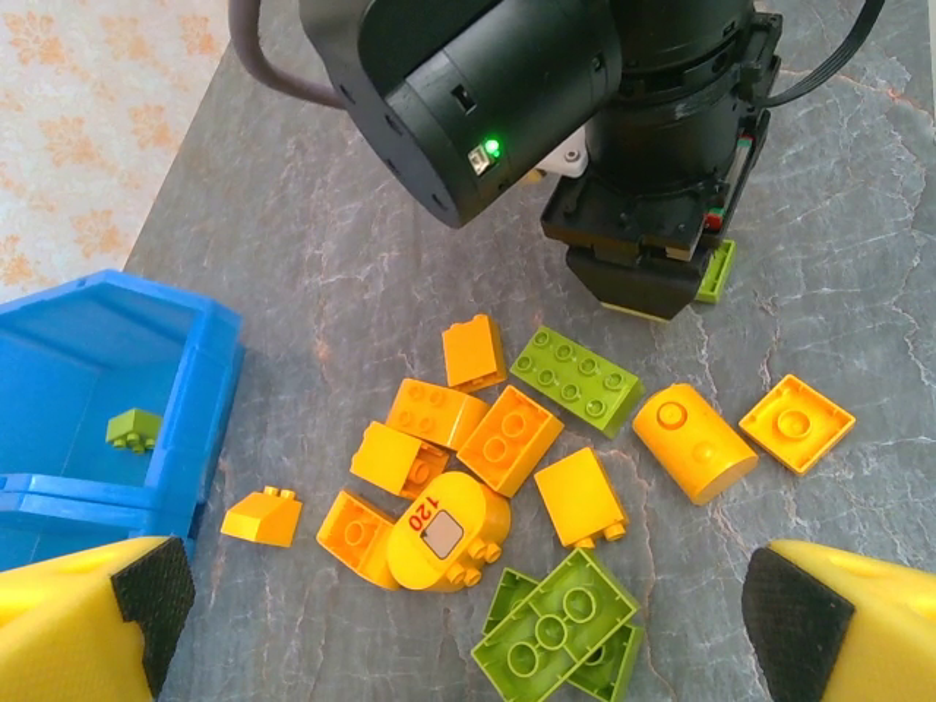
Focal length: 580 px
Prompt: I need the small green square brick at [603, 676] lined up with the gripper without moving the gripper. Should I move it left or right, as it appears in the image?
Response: left

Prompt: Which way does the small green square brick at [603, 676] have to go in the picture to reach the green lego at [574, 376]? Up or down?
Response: up

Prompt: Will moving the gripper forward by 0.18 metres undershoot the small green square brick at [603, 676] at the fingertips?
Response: no

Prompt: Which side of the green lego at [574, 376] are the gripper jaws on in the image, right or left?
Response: left

